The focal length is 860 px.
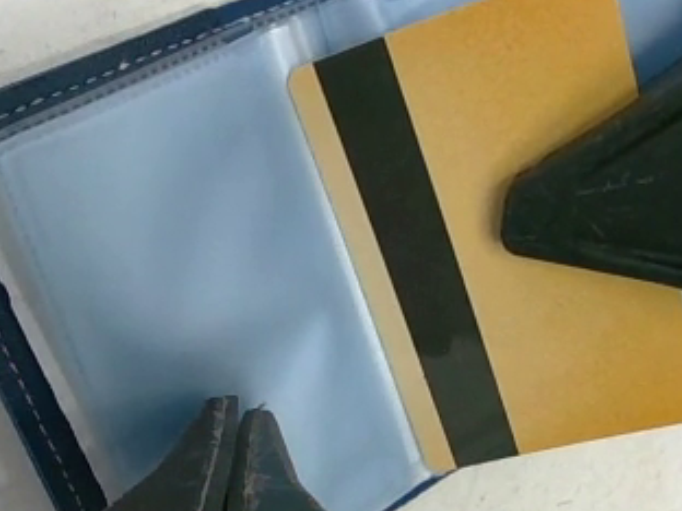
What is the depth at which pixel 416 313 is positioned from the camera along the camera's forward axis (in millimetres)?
158

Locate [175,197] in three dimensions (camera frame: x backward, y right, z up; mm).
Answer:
(-137, -26, 9)

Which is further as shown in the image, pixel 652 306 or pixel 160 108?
pixel 652 306

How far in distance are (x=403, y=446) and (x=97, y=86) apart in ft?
0.284

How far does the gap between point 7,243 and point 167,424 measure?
0.132 ft

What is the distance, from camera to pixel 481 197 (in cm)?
15.0

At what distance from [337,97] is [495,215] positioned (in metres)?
0.034

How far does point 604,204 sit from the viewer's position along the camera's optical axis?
0.467 ft

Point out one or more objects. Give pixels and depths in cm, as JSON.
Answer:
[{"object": "striped card", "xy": [521, 328], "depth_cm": 15.6}, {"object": "card holder", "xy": [143, 230], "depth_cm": 13.4}]

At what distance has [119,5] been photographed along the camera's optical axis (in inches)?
5.39

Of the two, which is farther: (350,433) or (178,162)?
(350,433)

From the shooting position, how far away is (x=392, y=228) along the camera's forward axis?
0.153 metres

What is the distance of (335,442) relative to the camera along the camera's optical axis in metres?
0.158

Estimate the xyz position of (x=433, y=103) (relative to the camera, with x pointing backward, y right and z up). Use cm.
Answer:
(-14.5, 1.5, 2.5)

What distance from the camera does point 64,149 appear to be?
4.96 inches

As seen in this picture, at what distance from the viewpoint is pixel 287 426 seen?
153 millimetres

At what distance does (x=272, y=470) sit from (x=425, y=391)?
60 mm
